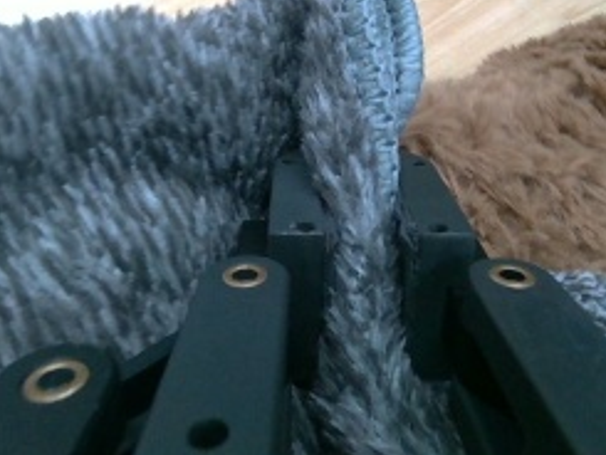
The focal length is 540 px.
the depth at the point at (589, 374)? Use a full sentence.
Judging by eye, the point at (589, 374) is 5.8 centimeters from the camera.
Camera distance of the point at (21, 8)? Use a full sentence.
The estimated depth of the point at (21, 8) from the camera is 27.7 centimeters.
camera to the point at (471, 344) distance pls
Tell me briefly.
The depth of the point at (471, 344) is 7.9 centimeters.
Tell me the distance from the camera to the point at (340, 246). Use a full sentence.
The camera sees the point at (340, 246) at a depth of 9.2 centimeters.
How far away does the point at (441, 8) sit from the point where this was shot? Use a full sentence.
Measured from the camera, the point at (441, 8) is 32.8 centimeters away.
In three-dimensional space, how far apart are the point at (21, 8) and the point at (424, 453)? Use a full sentence.
The point at (424, 453) lies at a distance from the point at (21, 8) of about 29.6 centimeters.
